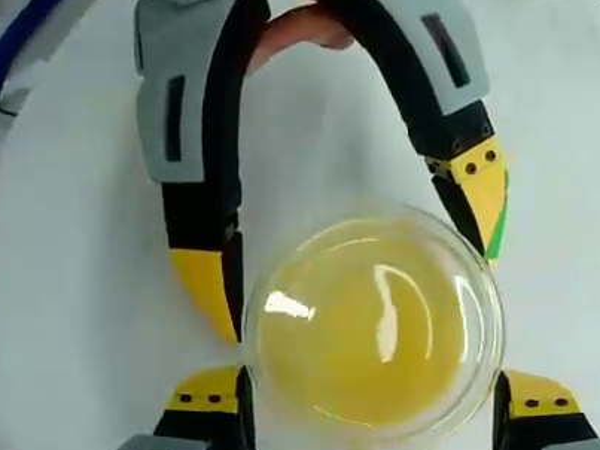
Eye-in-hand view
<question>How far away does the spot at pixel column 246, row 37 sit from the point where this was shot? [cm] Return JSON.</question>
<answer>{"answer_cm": 9.0}</answer>
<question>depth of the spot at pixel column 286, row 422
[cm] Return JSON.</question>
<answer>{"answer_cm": 12.1}</answer>
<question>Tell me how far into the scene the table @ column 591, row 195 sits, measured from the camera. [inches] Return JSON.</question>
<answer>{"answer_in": 6.2}</answer>
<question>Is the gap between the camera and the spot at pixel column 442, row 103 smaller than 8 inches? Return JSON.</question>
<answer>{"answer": true}</answer>
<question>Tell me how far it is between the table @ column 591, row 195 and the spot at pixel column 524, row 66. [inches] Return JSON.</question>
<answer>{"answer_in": 5.1}</answer>
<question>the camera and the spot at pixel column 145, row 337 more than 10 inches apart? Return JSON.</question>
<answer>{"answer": false}</answer>
